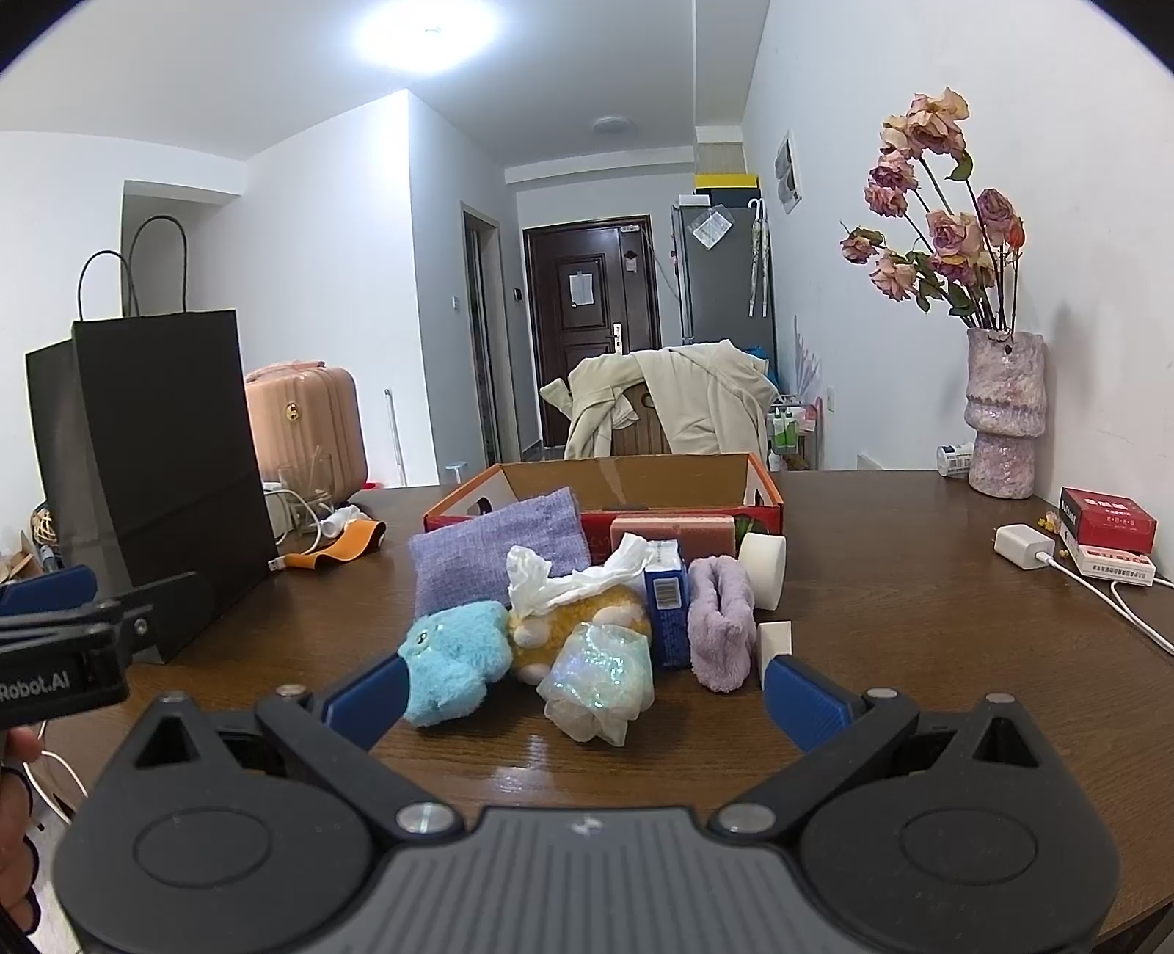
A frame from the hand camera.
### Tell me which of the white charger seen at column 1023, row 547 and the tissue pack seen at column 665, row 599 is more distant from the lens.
It's the white charger.

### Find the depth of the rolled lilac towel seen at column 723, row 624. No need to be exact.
That's 32 centimetres.

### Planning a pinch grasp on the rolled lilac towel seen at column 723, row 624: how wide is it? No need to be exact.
Close to 4 centimetres.

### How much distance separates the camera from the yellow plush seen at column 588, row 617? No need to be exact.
Looks like 34 centimetres.

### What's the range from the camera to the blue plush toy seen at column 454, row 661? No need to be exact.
Roughly 32 centimetres from the viewpoint.

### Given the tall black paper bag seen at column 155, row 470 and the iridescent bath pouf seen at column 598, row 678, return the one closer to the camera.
Going with the iridescent bath pouf.

